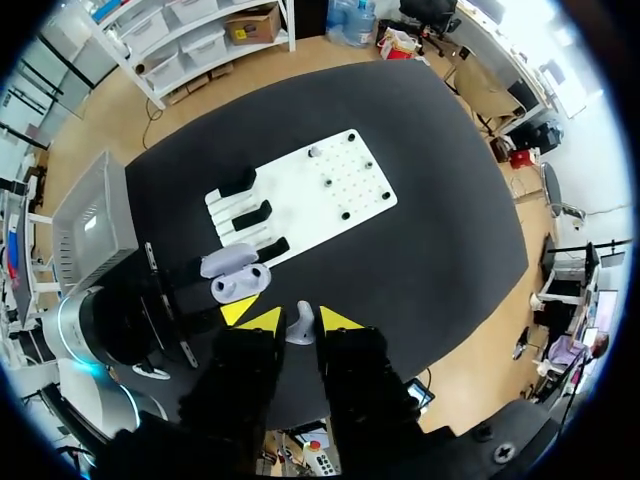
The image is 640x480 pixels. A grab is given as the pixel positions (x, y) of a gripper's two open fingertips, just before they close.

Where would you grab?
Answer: [[249, 207], [260, 230]]

